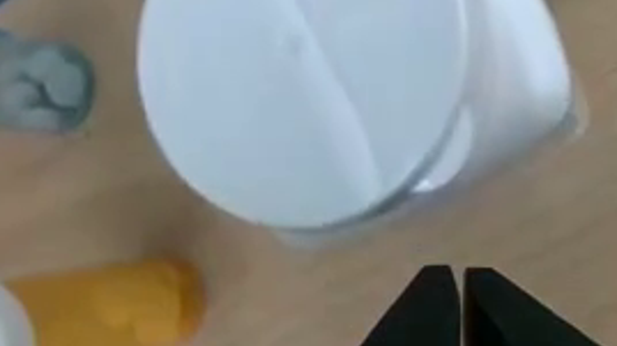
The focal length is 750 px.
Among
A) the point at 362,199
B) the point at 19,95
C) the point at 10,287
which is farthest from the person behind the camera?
the point at 19,95

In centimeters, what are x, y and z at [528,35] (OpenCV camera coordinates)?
(2.9, -1.8, 9.5)

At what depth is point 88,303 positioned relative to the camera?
0.498 feet

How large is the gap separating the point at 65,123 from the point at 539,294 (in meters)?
0.121

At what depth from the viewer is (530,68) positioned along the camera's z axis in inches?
3.68

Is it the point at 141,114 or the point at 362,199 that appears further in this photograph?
the point at 141,114

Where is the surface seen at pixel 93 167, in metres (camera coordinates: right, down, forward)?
(-0.054, -0.001, 0.197)

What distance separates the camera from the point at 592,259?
0.148 m

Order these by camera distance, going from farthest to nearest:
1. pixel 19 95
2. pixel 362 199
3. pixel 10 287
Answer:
pixel 19 95 → pixel 10 287 → pixel 362 199

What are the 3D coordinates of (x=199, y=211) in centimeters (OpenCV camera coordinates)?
(-2.6, 0.9, 18.5)

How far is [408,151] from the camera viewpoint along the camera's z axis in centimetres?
8.2

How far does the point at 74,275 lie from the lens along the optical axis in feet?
0.516

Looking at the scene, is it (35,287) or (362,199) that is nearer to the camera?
(362,199)

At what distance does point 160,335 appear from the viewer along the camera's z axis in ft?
0.560

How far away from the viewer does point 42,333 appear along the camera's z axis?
0.450ft

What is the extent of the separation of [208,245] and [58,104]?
48 mm

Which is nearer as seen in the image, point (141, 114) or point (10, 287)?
point (10, 287)

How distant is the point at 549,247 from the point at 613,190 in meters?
0.018

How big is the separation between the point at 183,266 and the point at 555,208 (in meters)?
0.089

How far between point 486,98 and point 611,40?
77 mm

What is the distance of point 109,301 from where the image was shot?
15.7cm

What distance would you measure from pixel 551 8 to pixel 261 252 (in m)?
0.085

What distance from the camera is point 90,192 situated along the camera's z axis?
0.197 metres
